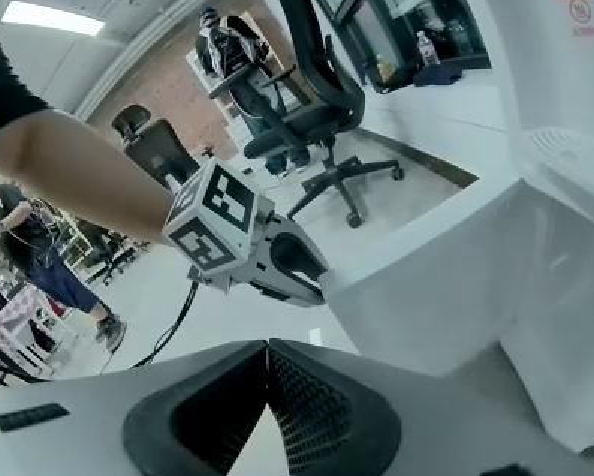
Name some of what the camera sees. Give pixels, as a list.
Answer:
- door (434, 300)

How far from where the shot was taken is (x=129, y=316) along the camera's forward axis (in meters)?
1.487

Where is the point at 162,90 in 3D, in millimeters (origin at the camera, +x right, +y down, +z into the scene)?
(-2031, -2287, 2714)

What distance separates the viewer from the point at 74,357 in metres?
1.393

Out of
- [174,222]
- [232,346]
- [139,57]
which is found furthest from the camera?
[139,57]

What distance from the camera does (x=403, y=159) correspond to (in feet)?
4.075

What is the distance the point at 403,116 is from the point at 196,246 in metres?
1.248

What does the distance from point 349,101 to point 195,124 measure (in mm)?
3137

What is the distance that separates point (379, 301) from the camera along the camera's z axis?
0.254 metres

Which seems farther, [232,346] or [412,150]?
[412,150]

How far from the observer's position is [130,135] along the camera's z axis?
127.5 centimetres

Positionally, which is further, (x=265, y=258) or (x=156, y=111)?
(x=156, y=111)

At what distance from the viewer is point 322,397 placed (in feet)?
0.224

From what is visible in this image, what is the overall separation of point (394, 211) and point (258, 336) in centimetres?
75.3

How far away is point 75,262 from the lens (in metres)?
2.889

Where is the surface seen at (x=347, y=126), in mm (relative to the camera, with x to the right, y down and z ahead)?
(229, -481, 918)

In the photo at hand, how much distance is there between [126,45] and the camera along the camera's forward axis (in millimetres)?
2034

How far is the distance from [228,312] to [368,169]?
3.271 ft
